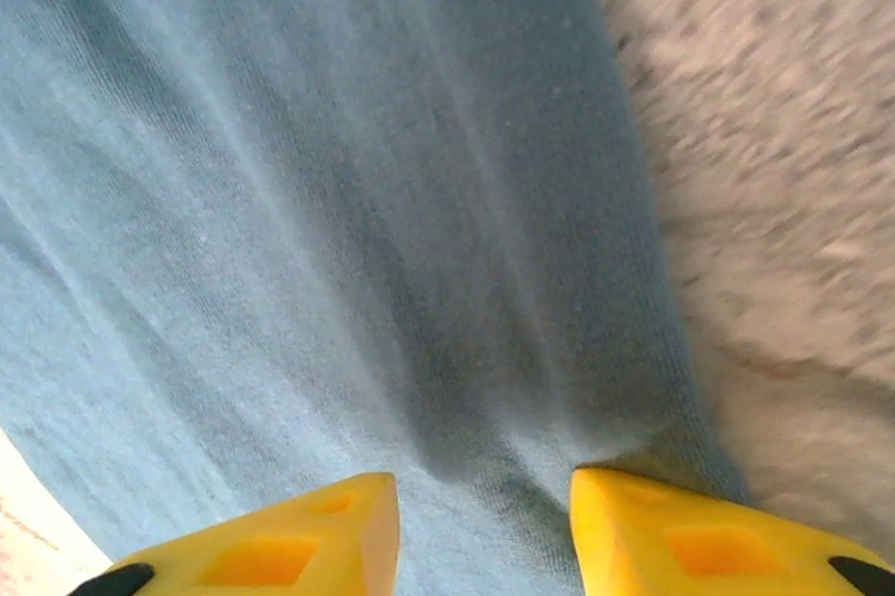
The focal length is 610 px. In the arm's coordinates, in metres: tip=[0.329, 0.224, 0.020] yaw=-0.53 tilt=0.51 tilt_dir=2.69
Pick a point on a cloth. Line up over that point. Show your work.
Cloth: pixel (321, 222)
Spot straight below the gripper: (503, 478)
Error right in the image ≈ -0.030 m
Error up in the image ≈ 0.039 m
Image right, in the arm's axes = (cos(yaw), sin(yaw)) = (cos(-0.53), sin(-0.53)) = (0.863, -0.506)
Image up, in the arm's axes = (-sin(yaw), cos(yaw)) = (0.506, 0.863)
Move = error right × image right + error up × image up = -0.030 × (0.863, -0.506) + 0.039 × (0.506, 0.863) = (-0.006, 0.049) m
Goal = tip + move = (0.329, 0.224) + (-0.006, 0.049) = (0.323, 0.273) m
Distance to move = √((-0.006)² + 0.049²) = 0.049 m
Lined up to begin with (within 0.02 m)? 0.049 ≥ 0.02, so no
